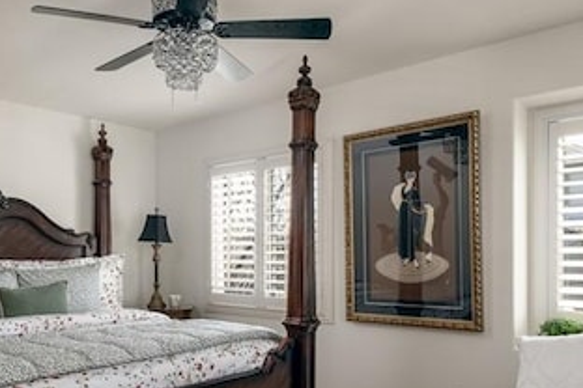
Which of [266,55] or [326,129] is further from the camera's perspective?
[326,129]

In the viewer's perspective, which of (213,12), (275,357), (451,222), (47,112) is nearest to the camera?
(213,12)

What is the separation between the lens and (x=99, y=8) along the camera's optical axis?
274cm

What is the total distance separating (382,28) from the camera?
3.22 meters

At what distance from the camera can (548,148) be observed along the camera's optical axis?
11.7 feet

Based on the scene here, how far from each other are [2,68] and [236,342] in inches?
92.7

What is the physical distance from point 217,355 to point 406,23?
2065 millimetres

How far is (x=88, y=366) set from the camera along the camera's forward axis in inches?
84.9

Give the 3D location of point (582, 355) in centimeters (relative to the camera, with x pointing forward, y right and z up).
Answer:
(237, 120, -69)

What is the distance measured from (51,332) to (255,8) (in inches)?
79.9

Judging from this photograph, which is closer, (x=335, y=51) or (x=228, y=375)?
(x=228, y=375)

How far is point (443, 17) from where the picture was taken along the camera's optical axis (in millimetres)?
3133

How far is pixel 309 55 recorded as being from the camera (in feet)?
11.7

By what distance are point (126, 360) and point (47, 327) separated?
1015mm

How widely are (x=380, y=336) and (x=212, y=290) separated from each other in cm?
170

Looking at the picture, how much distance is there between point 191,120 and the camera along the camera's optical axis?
197 inches

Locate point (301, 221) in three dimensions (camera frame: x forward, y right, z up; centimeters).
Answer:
(324, 5, -17)

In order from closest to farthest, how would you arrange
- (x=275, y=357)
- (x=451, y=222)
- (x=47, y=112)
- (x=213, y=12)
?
(x=213, y=12), (x=275, y=357), (x=451, y=222), (x=47, y=112)

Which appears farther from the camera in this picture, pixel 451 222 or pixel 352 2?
pixel 451 222

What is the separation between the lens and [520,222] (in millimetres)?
3428

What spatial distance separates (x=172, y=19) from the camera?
2.35 m

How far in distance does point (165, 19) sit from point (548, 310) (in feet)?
9.11

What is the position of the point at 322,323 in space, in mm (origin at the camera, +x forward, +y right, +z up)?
(4070, 219, -992)
